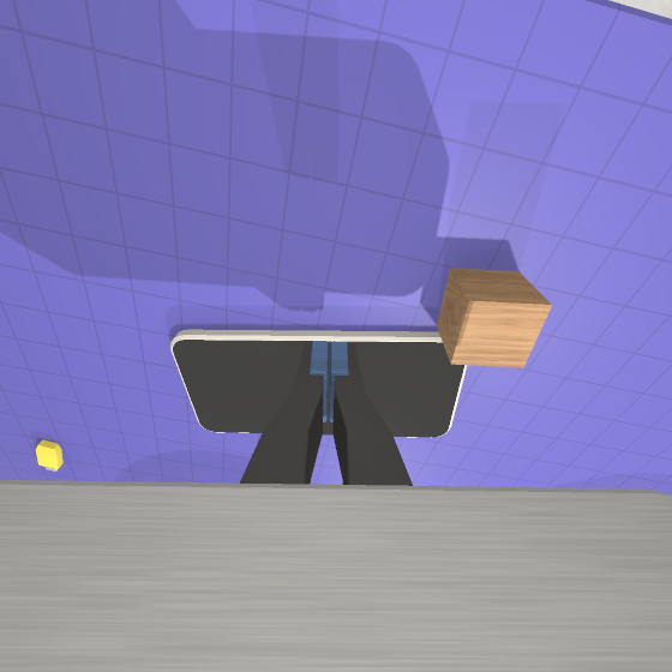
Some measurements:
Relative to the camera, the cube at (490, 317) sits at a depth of 130 mm.
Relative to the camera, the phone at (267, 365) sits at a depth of 179 mm.
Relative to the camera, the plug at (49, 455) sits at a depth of 241 mm.
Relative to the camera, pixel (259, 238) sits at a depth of 148 mm.
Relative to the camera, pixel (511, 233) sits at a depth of 142 mm.
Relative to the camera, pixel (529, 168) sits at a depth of 128 mm.
